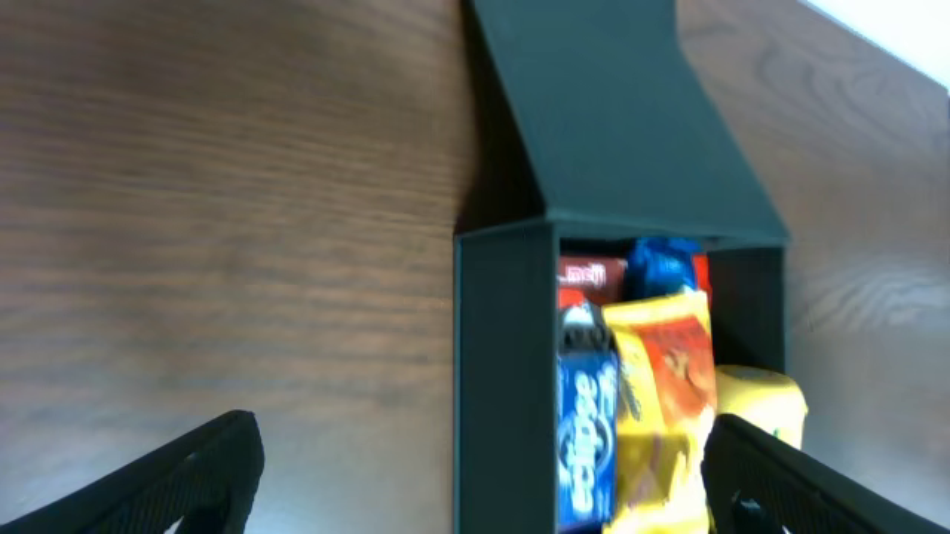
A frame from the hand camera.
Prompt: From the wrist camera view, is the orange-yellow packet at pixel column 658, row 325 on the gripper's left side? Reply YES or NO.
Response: NO

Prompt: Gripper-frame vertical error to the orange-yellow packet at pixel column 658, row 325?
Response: 5.4 cm down

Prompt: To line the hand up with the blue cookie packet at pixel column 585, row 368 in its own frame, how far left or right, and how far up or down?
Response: 4.7 cm right, 6.1 cm down

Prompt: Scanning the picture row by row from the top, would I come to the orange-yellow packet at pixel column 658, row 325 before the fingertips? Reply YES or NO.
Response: YES

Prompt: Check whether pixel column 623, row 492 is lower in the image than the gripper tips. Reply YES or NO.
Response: YES

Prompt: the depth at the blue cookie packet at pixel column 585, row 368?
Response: 21.2 cm

